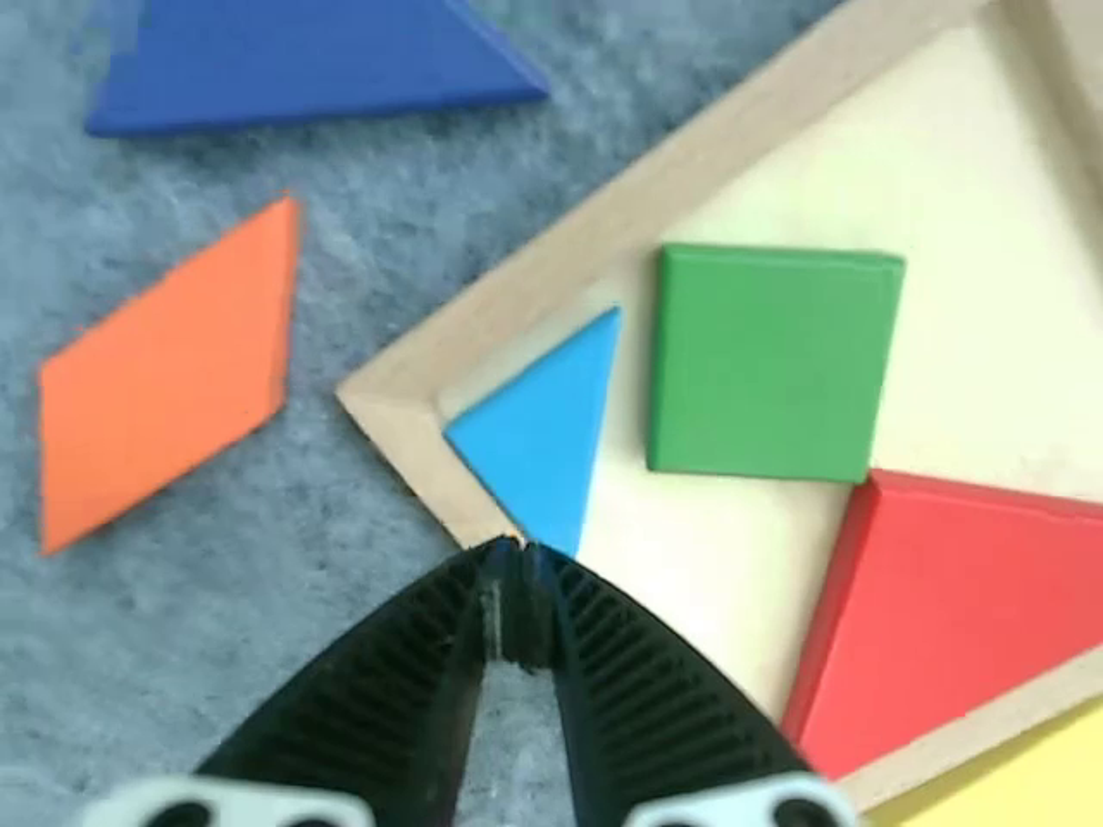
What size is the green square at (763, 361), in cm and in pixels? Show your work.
Physical span ≈ 3.5 cm
Edges: (653, 355), (884, 368)
Apparent span = √((884 - 653)² + (368 - 355)²) = 231 px
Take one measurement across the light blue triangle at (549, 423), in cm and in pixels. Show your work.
Physical span ≈ 2.2 cm
Edges: (470, 409), (599, 433)
Apparent span = √((599 - 470)² + (433 - 409)²) = 131 px
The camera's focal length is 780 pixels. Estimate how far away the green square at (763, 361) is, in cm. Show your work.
Distance from the camera = focal length · physical span / apparent span = 780 · 3.5 / 231 = 11.8 cm
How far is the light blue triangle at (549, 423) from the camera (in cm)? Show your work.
Distance from the camera = focal length · physical span / apparent span = 780 · 2.2 / 131 = 13.1 cm
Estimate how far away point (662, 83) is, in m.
0.112
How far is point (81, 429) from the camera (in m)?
0.123
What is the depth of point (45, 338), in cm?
12.7
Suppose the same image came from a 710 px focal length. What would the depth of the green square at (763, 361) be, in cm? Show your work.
Distance from the camera = focal length · physical span / apparent span = 710 · 3.5 / 231 = 10.8 cm
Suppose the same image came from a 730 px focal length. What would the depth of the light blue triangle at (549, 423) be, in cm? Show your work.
Distance from the camera = focal length · physical span / apparent span = 730 · 2.2 / 131 = 12.3 cm
